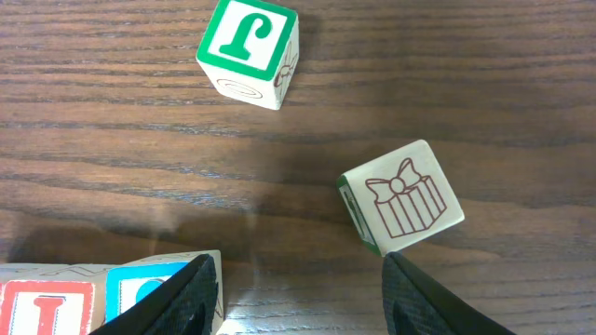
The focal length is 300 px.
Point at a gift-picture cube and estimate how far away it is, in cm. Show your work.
Pixel: (396, 192)
Opposite edges: (380, 157), (418, 240)
Span in the image = sqrt((418 - 380)^2 + (240 - 157)^2) = 91 px
Real span ≈ 2.9 cm
Depth = focal length * real span / span in the image = 300 * 2.9 / 91 = 9.6 cm
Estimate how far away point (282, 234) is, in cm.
12.6
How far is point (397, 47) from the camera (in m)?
0.138
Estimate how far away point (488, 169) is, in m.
0.128
